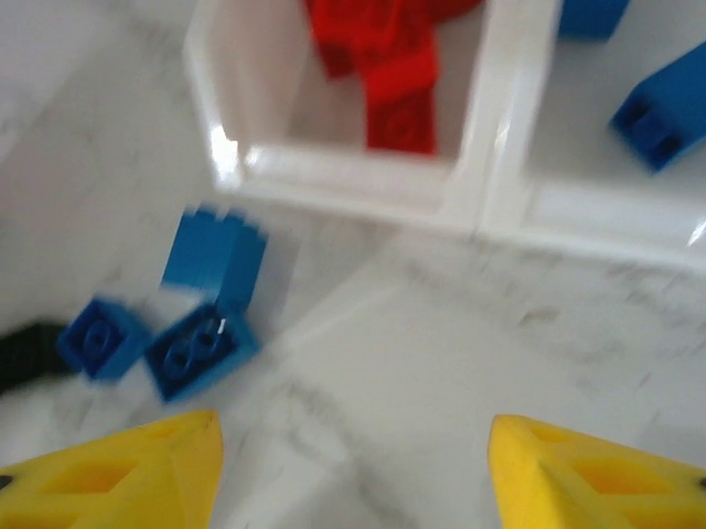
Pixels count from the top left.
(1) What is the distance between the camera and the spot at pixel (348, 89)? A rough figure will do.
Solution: about 23 centimeters
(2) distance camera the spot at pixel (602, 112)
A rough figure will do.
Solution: about 20 centimeters
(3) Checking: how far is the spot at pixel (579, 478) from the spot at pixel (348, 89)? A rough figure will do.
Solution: about 22 centimeters
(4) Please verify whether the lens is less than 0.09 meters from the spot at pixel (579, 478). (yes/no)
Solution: yes
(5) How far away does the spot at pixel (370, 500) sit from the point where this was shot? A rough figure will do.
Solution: about 19 centimeters
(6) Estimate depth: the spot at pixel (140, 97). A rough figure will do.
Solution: about 27 centimeters
